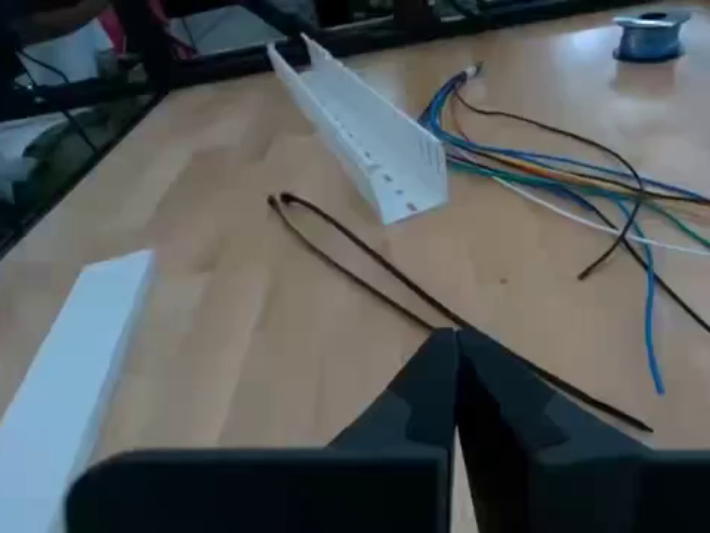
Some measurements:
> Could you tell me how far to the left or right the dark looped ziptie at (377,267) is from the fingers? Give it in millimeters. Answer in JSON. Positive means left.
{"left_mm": 31}
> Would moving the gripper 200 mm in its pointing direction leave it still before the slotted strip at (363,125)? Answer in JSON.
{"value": true}
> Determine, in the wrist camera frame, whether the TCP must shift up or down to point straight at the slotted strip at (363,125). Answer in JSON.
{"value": "up"}
